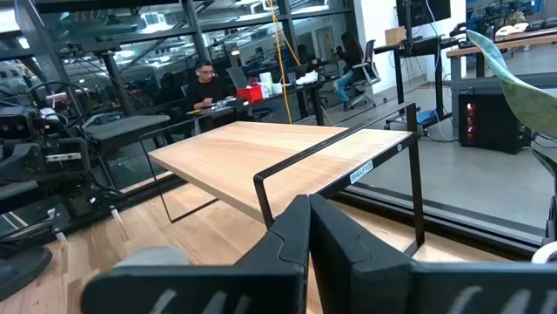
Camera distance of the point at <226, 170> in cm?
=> Approx. 32cm.
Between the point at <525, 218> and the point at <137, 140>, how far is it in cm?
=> Approx. 205cm.
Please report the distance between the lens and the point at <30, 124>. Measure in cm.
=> Approx. 47cm.
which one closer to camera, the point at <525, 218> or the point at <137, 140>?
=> The point at <137, 140>.
